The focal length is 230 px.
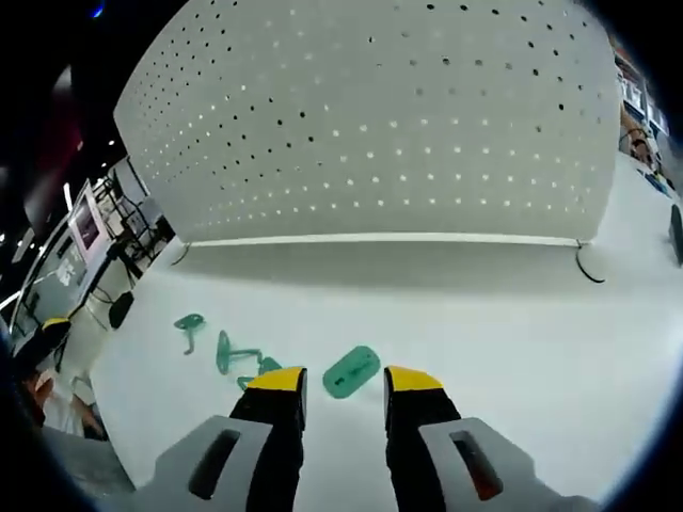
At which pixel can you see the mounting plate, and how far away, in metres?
[384,117], 0.154 metres

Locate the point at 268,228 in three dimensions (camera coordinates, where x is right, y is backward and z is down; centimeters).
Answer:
(-10.5, -29.5, -4.8)

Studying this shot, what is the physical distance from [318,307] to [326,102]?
0.186 m

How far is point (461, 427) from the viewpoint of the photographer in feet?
0.174

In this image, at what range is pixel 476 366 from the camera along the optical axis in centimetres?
13.0

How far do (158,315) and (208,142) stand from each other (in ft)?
0.926

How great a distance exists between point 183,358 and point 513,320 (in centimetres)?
34.1

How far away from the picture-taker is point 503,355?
127 millimetres

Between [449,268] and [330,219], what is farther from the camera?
[330,219]

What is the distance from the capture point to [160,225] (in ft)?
6.212

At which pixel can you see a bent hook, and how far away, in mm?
[237,353], 184 mm

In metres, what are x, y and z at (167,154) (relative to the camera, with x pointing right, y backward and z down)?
(-0.272, -0.233, -0.168)

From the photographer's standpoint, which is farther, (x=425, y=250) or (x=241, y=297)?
(x=241, y=297)

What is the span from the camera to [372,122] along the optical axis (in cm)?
15.9

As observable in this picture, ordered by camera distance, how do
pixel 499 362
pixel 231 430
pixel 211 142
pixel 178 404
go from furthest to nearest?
pixel 211 142 → pixel 178 404 → pixel 499 362 → pixel 231 430

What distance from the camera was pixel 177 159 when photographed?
0.238 metres

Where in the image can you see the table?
(534, 352)

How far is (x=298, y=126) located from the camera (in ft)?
0.583

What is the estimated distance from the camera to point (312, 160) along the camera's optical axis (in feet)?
0.665

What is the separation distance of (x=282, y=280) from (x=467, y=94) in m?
0.259
